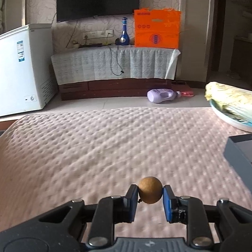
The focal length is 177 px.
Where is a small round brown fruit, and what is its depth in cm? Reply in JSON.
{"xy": [150, 193], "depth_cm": 14.3}
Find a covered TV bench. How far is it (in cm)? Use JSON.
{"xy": [113, 63], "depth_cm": 147.7}
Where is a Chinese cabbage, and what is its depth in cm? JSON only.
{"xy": [238, 103], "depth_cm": 40.7}
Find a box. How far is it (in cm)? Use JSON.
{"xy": [242, 160], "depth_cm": 26.2}
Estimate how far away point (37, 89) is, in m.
1.324
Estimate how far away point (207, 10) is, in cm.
149.7
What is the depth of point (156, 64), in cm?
152.5
